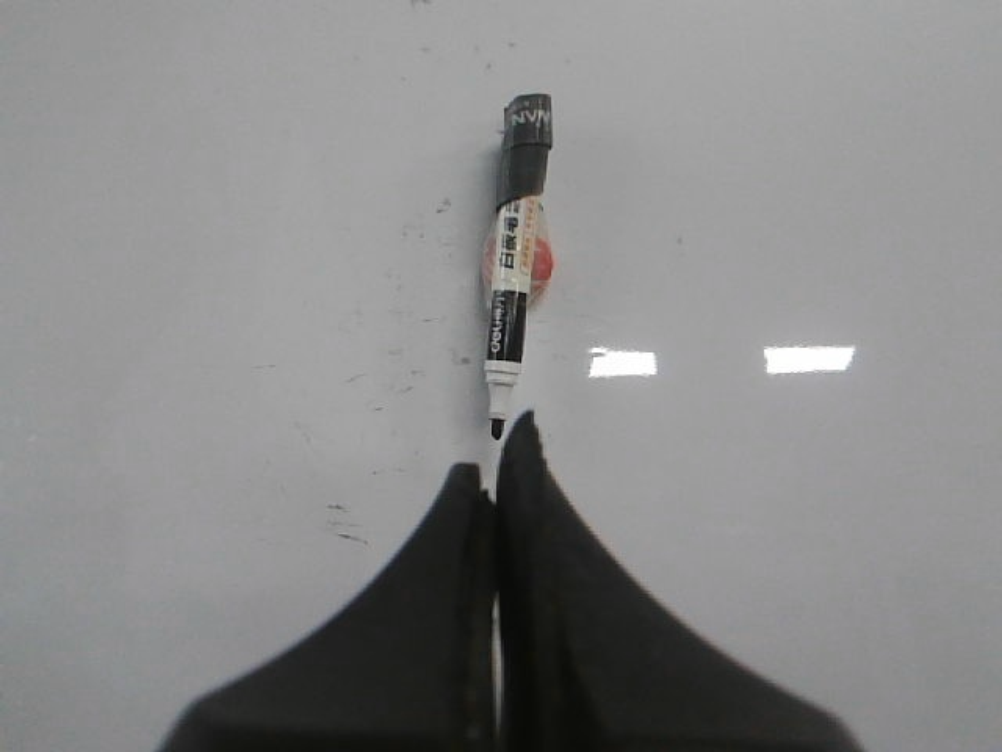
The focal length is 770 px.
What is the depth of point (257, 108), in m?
0.344
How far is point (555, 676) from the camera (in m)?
0.071
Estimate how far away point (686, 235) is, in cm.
32.8
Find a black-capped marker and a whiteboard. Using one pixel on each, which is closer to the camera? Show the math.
Black-capped marker: at (515, 267), depth ≈ 30.3 cm
Whiteboard: at (237, 235), depth ≈ 33.8 cm
Depths: 30.3 < 33.8
Closer: black-capped marker
